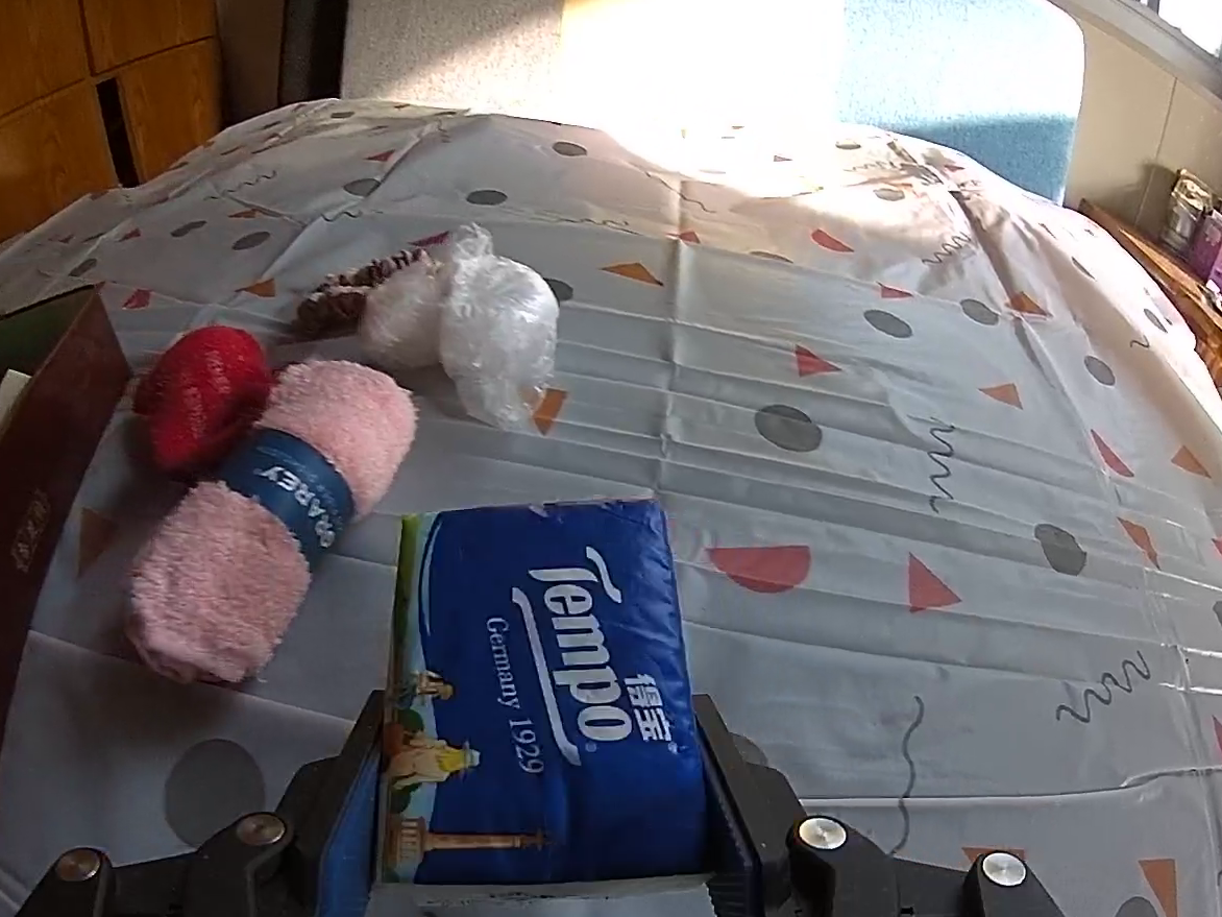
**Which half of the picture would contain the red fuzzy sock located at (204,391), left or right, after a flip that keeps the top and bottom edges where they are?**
right

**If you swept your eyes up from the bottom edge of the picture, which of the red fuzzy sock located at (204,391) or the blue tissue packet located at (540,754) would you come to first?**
the blue tissue packet

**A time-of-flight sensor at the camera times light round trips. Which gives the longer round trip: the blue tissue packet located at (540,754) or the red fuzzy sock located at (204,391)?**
the red fuzzy sock

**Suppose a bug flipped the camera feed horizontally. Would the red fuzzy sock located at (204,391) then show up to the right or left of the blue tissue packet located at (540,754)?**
right

